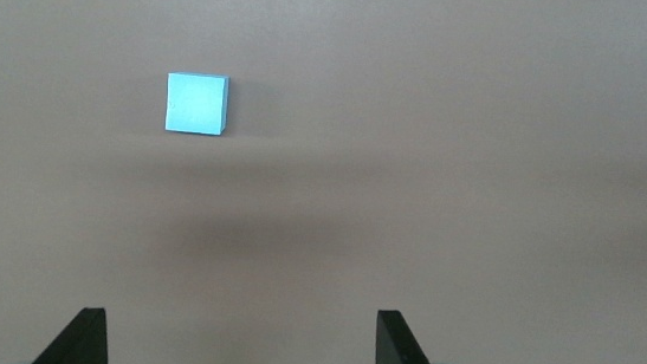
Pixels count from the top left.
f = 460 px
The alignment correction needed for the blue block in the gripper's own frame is 7 cm left and 7 cm up.
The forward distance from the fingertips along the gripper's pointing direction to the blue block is 33 cm.
